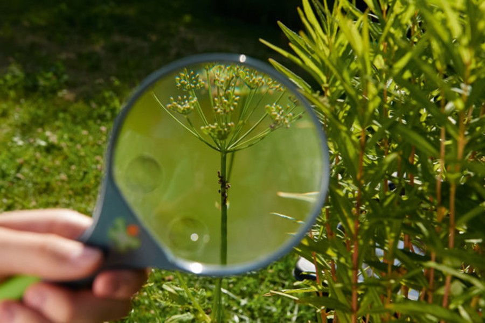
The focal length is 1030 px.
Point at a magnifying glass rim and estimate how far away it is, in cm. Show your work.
Position in the image: (273, 75)
Edges: (178, 61), (270, 262)
Apparent size = sqrt((270 - 178)**2 + (262 - 61)**2) = 221 px
Physical size ~ 8.3 cm
Depth = focal length * physical size / apparent size = 1030 * 8.3 / 221 = 38.7 cm
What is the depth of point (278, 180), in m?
0.465
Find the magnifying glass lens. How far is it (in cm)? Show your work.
Position in the image: (220, 163)
Edges: (126, 115), (314, 212)
Apparent size = sqrt((314 - 126)**2 + (212 - 115)**2) = 212 px
Physical size ~ 9.4 cm
Depth = focal length * physical size / apparent size = 1030 * 9.4 / 212 = 45.7 cm
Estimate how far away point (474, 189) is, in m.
0.438
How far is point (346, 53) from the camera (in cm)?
48.5
